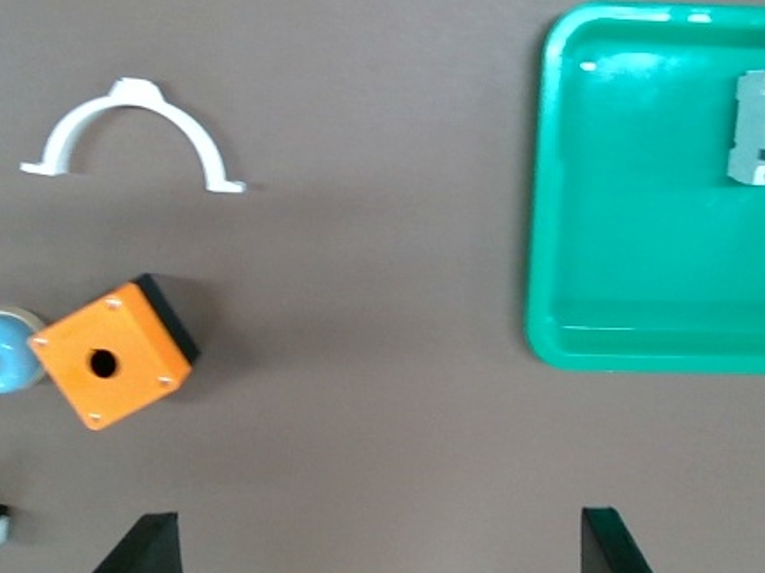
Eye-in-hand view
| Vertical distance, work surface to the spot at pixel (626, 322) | 0cm. |
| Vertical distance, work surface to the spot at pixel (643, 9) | 3cm. |
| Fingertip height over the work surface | 36cm. |
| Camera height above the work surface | 51cm. |
